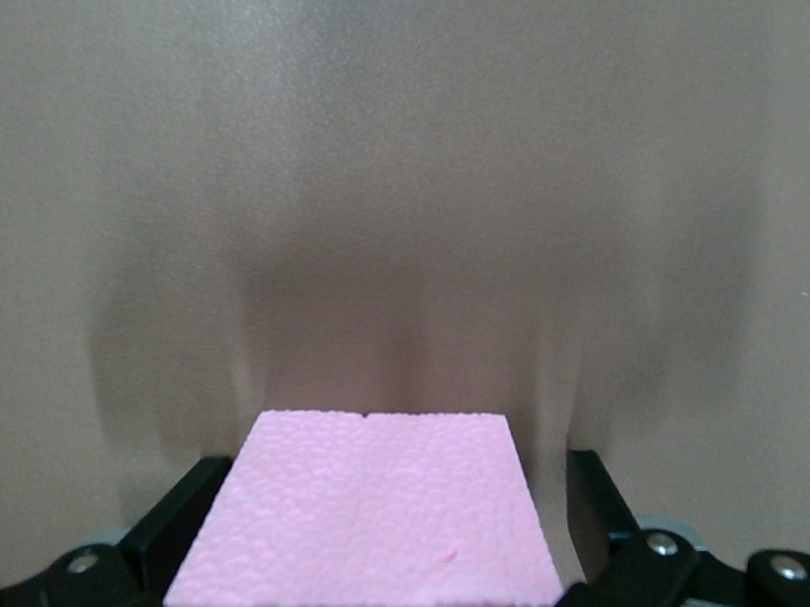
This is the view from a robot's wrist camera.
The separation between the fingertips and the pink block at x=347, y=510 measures 6.1 cm.
